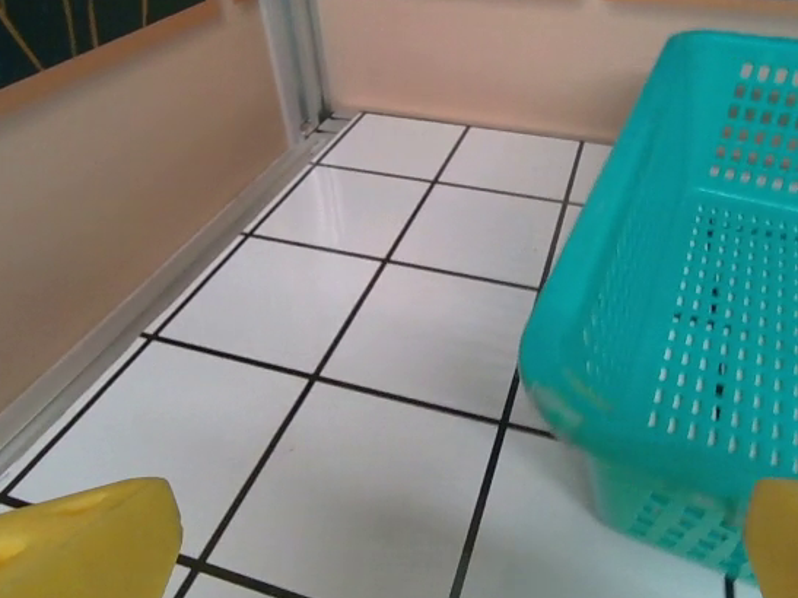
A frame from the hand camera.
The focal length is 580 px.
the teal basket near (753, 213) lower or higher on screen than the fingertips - higher
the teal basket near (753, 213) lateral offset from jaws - 20.5 cm to the right
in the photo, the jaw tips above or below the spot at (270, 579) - above
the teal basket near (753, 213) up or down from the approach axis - down
